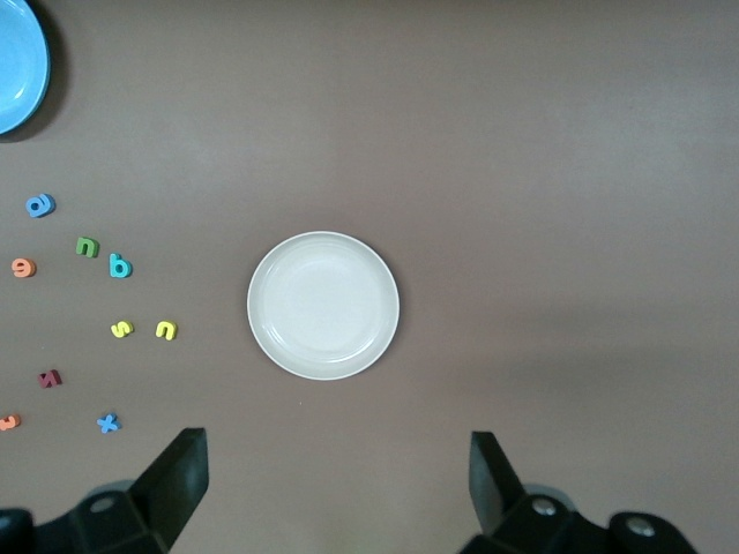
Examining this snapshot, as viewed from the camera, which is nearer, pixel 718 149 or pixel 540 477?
pixel 718 149

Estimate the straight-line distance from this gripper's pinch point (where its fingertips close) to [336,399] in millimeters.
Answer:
480

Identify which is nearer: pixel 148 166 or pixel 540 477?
pixel 148 166

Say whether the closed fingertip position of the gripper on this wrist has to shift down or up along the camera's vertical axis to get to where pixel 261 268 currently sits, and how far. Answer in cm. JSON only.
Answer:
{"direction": "up", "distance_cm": 7.3}

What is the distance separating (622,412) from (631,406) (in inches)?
0.54

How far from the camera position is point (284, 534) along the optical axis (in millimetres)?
666

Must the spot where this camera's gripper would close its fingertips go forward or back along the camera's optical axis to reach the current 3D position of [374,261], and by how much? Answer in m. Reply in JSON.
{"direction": "forward", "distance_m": 0.418}

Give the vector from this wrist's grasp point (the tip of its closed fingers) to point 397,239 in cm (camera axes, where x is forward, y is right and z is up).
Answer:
(42.7, 4.4, 11.2)

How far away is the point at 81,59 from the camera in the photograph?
564 mm

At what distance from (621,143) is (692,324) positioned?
0.265 m

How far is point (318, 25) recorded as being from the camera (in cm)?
55.2

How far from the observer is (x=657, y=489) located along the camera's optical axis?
0.640 m

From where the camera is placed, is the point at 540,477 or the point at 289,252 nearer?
the point at 289,252

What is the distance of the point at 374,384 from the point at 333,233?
21.9 centimetres

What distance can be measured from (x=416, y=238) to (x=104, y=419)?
51.3 centimetres

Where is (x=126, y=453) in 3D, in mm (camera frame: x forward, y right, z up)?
(650, -361, -256)

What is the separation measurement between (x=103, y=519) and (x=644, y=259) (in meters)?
0.651

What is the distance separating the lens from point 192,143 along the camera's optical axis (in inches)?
22.73

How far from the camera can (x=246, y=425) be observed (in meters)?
0.639

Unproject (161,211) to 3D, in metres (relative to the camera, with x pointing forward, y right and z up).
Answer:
(0.592, -0.281, 0.089)

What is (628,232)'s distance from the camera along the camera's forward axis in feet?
1.916

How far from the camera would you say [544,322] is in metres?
0.605

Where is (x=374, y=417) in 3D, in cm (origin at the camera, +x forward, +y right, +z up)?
(63.2, 0.3, -19.6)

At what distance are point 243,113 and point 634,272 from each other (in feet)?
1.820

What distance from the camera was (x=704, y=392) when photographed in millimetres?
616
